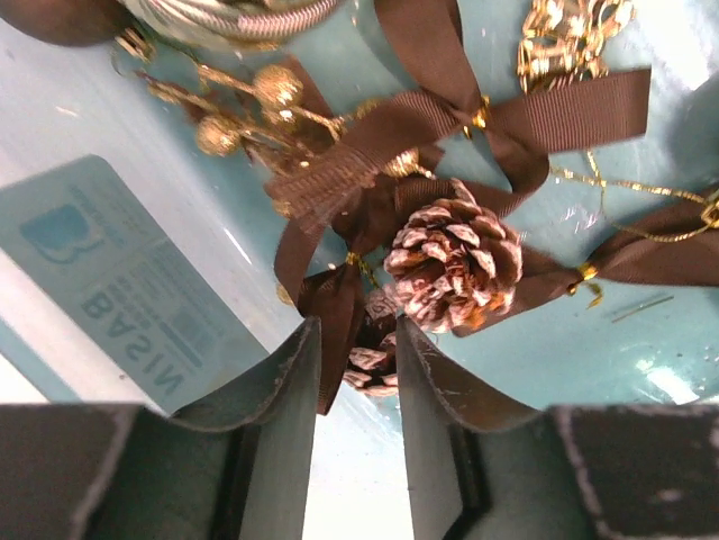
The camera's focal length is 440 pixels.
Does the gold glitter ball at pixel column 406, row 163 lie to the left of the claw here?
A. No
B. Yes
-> A. No
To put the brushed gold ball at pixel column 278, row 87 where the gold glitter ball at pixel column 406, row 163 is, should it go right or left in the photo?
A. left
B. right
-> B. right
